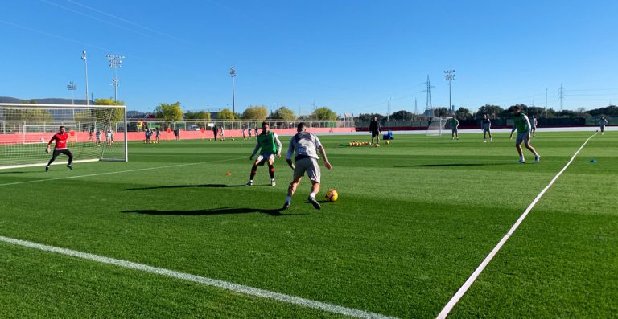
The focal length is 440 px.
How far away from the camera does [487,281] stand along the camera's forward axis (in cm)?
428

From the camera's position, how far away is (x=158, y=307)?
3.87 meters

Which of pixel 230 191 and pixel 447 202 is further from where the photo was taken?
pixel 230 191

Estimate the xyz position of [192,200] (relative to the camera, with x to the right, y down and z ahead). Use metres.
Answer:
(-2.48, 0.88, 9.40)

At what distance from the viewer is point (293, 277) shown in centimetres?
451

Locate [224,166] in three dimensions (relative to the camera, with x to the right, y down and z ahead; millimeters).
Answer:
(-3334, 287, 17438)

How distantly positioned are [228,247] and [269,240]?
576 mm

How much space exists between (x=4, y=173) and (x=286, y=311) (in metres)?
16.4

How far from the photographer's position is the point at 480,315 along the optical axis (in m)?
3.59

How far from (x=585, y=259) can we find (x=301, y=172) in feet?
15.3

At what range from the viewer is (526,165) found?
47.8ft

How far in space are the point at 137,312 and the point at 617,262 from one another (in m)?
4.91

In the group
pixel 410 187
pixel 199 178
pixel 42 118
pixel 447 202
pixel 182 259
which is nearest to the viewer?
pixel 182 259

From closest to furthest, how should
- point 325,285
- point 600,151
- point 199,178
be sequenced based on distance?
1. point 325,285
2. point 199,178
3. point 600,151

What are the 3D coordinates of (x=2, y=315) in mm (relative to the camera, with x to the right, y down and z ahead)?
(-2619, 1332, 3752)

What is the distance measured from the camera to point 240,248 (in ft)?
18.4

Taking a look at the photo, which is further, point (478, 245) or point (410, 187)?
point (410, 187)

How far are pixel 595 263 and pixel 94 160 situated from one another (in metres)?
21.7

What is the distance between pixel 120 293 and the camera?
4184 millimetres

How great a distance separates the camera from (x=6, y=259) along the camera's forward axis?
207 inches

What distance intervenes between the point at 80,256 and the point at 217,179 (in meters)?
7.81

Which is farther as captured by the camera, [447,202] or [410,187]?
[410,187]

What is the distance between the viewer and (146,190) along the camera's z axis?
436 inches
